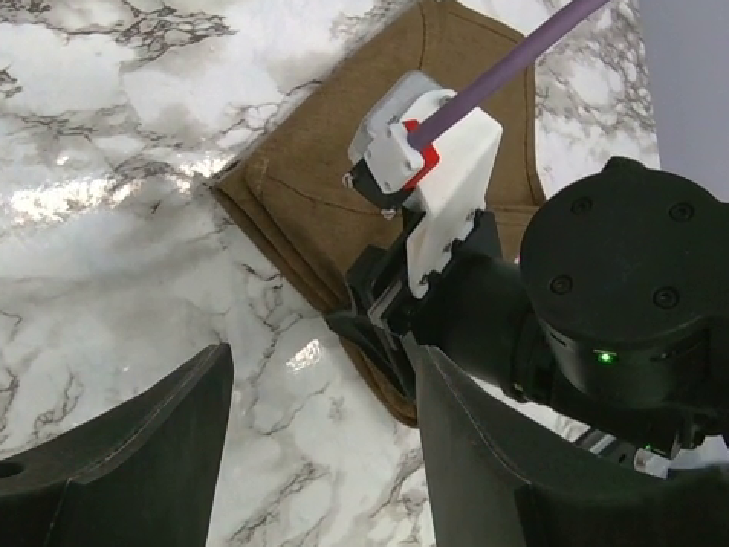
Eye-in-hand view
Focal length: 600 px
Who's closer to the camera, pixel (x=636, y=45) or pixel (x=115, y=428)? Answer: pixel (x=115, y=428)
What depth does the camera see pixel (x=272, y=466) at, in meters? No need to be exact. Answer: 0.35
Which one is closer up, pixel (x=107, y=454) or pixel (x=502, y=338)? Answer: pixel (x=107, y=454)
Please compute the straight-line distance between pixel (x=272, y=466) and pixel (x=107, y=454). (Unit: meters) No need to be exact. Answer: 0.28
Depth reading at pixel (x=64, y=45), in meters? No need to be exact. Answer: 0.28
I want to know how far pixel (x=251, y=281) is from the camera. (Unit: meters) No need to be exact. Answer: 0.34
